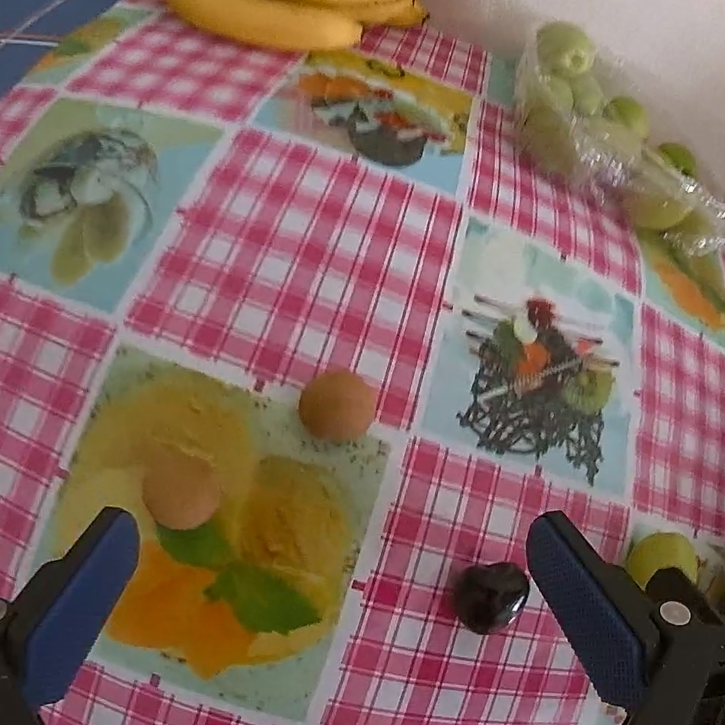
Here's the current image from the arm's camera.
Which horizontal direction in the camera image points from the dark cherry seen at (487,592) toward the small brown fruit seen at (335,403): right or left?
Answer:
Left
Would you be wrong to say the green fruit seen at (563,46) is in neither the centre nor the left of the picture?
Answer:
No
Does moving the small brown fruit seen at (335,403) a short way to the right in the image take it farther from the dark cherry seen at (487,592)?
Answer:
No
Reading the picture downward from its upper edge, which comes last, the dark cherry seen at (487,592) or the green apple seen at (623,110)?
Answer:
The dark cherry
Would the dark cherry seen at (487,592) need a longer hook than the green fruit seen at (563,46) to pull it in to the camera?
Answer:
No
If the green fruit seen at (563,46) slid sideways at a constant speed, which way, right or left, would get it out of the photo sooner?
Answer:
Right
